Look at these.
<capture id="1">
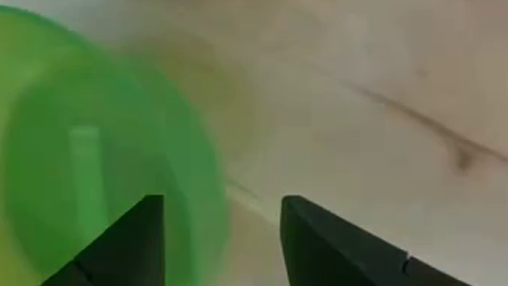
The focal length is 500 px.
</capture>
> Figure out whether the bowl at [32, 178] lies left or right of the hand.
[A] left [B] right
[A] left
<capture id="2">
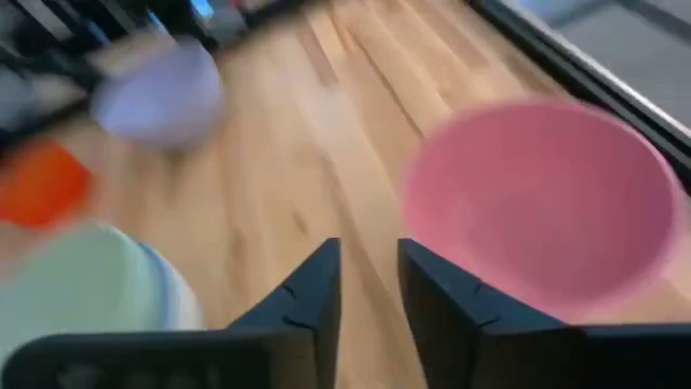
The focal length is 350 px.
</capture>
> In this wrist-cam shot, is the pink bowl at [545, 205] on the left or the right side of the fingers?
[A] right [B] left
[A] right
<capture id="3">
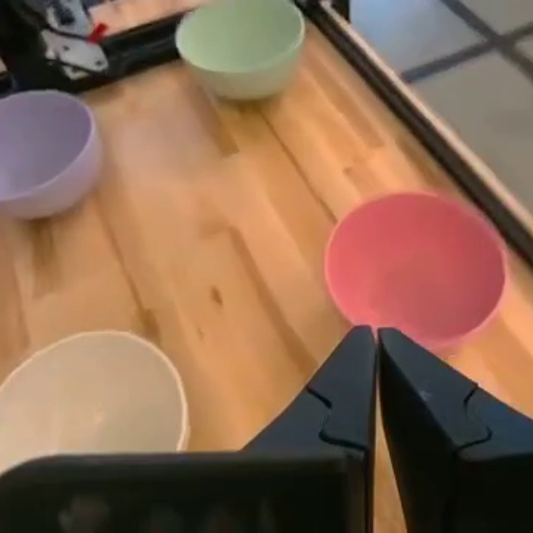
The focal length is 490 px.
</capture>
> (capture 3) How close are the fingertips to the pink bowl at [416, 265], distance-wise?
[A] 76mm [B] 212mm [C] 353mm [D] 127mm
[C] 353mm
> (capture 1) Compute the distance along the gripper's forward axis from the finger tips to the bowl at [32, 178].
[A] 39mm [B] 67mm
[B] 67mm
